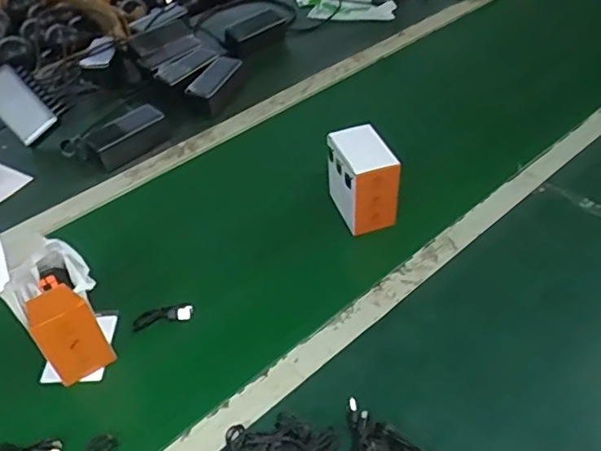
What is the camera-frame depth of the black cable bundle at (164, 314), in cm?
69.4
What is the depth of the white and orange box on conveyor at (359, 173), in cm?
79.4
